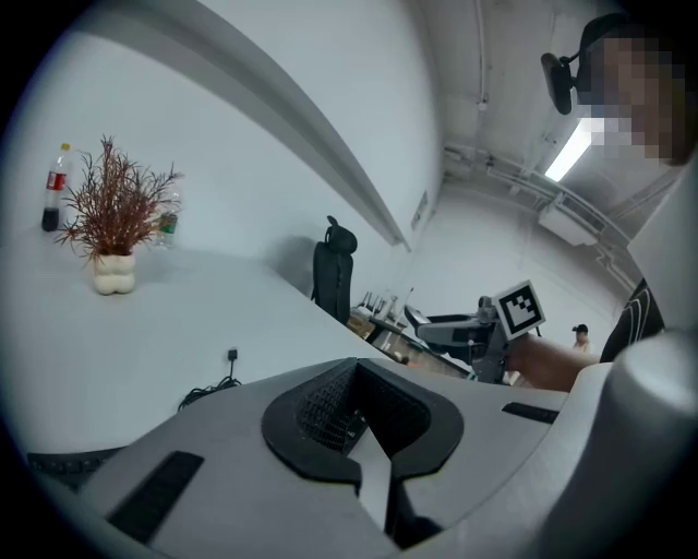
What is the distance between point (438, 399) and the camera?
5.4 centimetres

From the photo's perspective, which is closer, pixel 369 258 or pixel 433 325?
pixel 433 325

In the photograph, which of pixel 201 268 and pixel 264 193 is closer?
pixel 201 268

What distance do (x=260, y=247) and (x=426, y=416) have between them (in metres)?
0.888

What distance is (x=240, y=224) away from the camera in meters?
0.625

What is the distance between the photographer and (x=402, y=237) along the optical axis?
2065 millimetres

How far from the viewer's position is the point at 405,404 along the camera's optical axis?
6.2 cm

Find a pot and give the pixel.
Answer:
(115, 276)

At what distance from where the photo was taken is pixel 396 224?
164.8 cm

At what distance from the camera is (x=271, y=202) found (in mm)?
693

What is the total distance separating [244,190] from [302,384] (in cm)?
78.1

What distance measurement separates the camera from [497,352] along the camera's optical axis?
178 mm

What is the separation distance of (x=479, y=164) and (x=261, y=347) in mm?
3143

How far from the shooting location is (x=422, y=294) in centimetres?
271.2

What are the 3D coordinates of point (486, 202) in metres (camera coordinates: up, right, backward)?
(1.376, 2.403, -2.280)

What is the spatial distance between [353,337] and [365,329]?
4.591ft

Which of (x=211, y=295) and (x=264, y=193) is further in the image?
(x=264, y=193)

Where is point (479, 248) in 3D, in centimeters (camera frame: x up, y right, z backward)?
(52.9, 214.1, -233.5)
